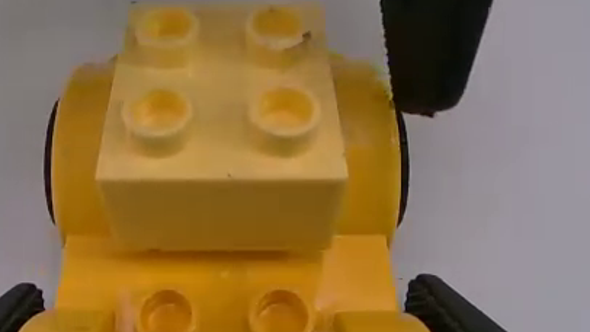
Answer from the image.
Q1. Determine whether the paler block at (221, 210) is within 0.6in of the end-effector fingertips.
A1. nope

